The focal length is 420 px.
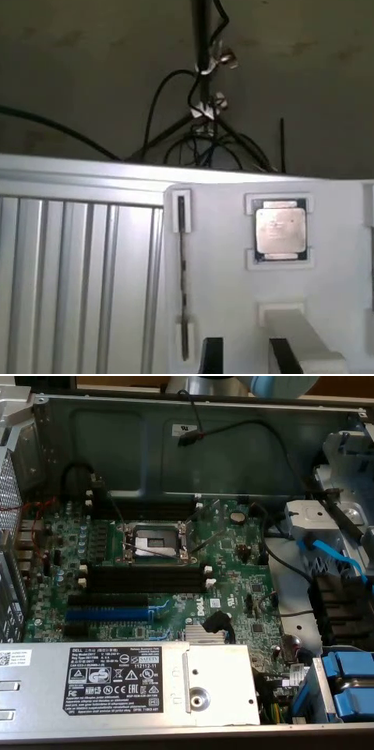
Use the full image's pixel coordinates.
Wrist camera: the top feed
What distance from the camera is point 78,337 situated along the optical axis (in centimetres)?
37.4

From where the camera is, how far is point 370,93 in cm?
119.5

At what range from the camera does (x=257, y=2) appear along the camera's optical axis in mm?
1226

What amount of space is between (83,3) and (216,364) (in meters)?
1.300

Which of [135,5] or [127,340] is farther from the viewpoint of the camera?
[135,5]

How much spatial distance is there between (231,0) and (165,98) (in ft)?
1.150

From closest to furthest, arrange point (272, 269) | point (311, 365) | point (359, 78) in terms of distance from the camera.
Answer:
point (311, 365) < point (272, 269) < point (359, 78)

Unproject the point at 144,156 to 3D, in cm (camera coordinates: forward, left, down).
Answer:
(114.2, 11.3, -8.3)

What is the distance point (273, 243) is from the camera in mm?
346

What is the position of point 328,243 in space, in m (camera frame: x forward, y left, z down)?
(0.355, -0.122, 0.049)

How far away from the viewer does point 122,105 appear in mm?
1220

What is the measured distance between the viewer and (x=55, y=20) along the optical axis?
1.241 meters

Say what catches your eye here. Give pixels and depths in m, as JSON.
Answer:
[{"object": "square processor chip", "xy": [279, 228], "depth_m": 0.346}, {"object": "white holder", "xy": [324, 222], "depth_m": 0.355}]

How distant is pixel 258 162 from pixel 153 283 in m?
0.809

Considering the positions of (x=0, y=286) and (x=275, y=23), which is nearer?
(x=0, y=286)

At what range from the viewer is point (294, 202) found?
346 millimetres

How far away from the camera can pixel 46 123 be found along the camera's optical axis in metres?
0.513

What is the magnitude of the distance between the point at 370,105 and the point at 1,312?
1128mm
